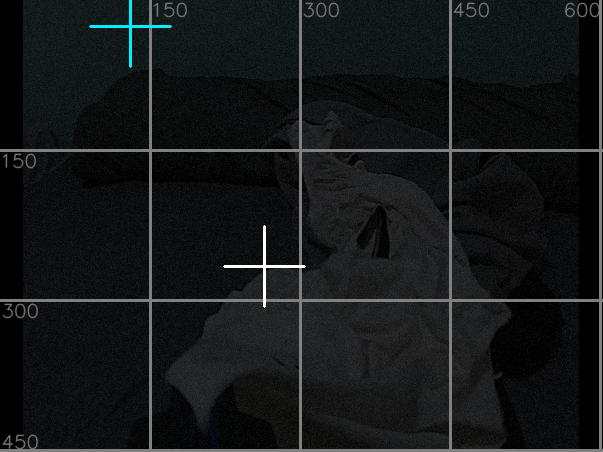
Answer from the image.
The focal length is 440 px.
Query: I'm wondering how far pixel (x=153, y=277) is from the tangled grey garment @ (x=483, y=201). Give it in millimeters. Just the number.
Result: 498
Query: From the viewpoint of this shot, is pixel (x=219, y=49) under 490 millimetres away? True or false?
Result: False.
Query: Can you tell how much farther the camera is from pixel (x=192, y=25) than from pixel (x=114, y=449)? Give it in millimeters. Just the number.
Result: 763
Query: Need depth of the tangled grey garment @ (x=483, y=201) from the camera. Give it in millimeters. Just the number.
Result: 547
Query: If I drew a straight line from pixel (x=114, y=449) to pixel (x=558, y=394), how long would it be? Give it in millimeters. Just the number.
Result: 478
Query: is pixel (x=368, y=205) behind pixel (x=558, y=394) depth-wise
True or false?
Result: True.
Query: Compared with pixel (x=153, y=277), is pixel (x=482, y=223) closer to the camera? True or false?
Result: True.
